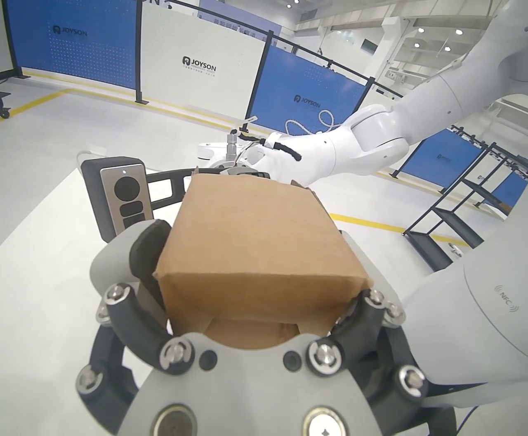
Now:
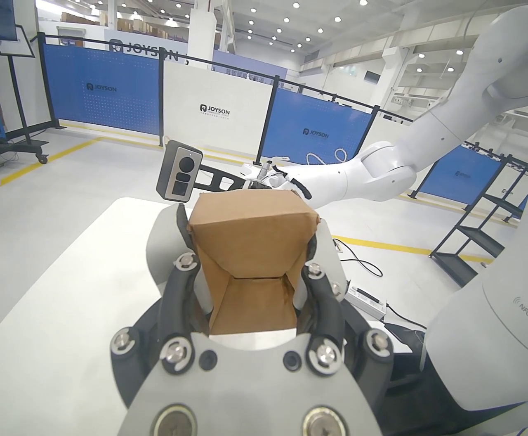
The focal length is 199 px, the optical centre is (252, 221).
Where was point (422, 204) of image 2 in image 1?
[401, 184]
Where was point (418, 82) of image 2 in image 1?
[414, 58]
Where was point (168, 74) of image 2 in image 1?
[148, 18]
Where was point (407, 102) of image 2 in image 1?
[401, 78]
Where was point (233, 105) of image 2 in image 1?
[220, 61]
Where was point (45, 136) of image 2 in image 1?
[7, 87]
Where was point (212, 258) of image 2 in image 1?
moved
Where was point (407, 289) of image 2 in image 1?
[379, 263]
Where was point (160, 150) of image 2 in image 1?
[136, 106]
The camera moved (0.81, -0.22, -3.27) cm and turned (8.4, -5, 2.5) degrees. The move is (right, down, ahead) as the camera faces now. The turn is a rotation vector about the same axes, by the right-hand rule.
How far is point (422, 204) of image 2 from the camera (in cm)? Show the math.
In image 1: (401, 184)
Lens distortion: too large to triangulate
Depth ≈ 303.2 cm
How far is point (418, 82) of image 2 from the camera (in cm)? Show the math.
In image 1: (414, 58)
Lens distortion: too large to triangulate
Depth ≈ 435.6 cm
